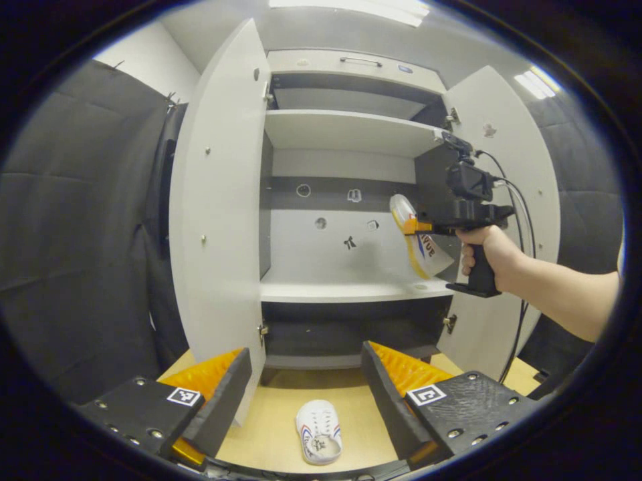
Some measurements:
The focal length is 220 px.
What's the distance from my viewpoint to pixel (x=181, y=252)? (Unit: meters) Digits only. 0.148
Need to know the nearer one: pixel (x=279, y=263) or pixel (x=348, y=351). pixel (x=348, y=351)
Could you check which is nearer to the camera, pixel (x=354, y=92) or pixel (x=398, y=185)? pixel (x=354, y=92)
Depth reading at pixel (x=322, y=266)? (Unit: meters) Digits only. 0.714
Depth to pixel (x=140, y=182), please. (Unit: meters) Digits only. 0.675
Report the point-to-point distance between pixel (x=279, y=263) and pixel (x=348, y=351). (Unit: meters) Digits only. 0.389
